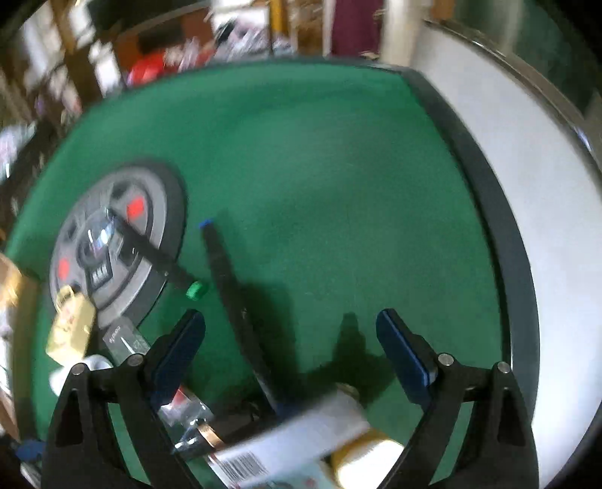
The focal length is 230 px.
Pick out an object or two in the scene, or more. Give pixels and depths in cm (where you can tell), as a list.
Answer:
- long black pen [236, 312]: 13.7 cm
- green-tipped pen [158, 259]: 16.0 cm
- yellow-capped bottle [367, 456]
- white barcode box [289, 438]: 8.7 cm

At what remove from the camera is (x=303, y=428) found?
0.09 metres

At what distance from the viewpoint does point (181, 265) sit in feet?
0.53

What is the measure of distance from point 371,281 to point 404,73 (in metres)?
0.42

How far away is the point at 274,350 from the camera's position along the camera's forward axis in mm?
134

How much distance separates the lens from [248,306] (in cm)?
14.8

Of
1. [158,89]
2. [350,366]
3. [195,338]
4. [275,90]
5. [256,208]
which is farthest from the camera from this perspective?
[158,89]

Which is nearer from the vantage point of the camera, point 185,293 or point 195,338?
point 195,338

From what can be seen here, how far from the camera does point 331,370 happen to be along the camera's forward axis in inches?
4.99

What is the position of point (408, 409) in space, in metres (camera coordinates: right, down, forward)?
(0.077, 0.104, 0.110)

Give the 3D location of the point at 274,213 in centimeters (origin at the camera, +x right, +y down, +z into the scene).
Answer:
(-1.1, -2.7, 17.8)

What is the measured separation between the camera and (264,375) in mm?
118

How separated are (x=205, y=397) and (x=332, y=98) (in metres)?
0.34

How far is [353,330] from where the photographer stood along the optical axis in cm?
13.7

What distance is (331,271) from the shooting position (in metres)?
0.15

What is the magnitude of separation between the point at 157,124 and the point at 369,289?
0.34m

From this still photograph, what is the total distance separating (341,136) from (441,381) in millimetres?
227

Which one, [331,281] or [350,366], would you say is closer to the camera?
[350,366]
